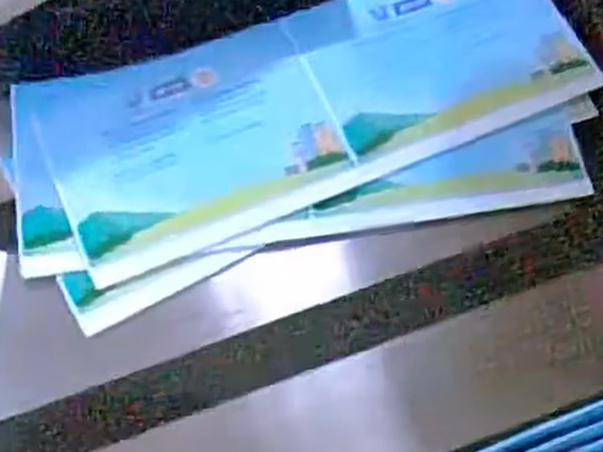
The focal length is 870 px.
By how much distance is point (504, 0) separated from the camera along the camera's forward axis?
1.727ft

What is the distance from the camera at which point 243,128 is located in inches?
19.06

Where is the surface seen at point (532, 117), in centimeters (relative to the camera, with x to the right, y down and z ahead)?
(13.0, -6.1, 49.4)

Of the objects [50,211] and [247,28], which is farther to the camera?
[247,28]

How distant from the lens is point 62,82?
1.571ft

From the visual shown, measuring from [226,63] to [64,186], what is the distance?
0.380 ft

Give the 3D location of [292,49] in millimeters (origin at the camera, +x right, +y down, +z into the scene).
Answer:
(-5, -102, 502)

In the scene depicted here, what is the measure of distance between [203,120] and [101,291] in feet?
0.366

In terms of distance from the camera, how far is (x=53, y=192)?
46.3 centimetres

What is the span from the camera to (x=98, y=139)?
1.559ft

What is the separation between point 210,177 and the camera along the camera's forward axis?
0.475 m

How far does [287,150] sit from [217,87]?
0.183 ft

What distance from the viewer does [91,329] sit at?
44.1cm

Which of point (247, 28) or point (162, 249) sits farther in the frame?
point (247, 28)

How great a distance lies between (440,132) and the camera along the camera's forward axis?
488mm

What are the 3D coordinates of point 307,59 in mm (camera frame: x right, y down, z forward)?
(3, -96, 500)

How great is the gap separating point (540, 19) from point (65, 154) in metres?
0.287

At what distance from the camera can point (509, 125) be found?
1.616 feet

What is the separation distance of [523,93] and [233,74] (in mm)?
165

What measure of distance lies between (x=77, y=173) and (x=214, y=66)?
9.9cm
